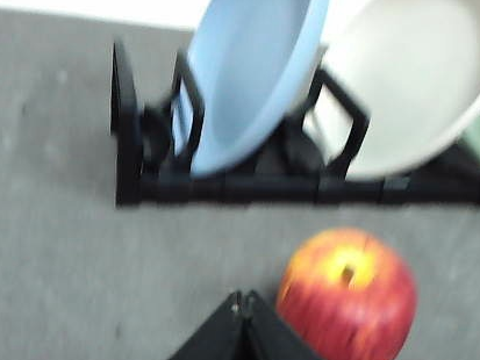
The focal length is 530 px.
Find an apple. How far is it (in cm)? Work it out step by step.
Location: (346, 293)
Endpoints: (293, 254), (404, 340)
Apparent size = sqrt((404 - 293)^2 + (340 - 254)^2) = 140 px
Real size: about 7.0 cm
Depth = focal length * real size / apparent size = 530 * 7.0 / 140 = 26.5 cm
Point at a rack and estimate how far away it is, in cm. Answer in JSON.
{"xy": [287, 171], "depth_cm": 45.5}
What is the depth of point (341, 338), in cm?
25.4
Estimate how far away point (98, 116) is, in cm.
48.5
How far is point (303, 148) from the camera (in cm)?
46.3
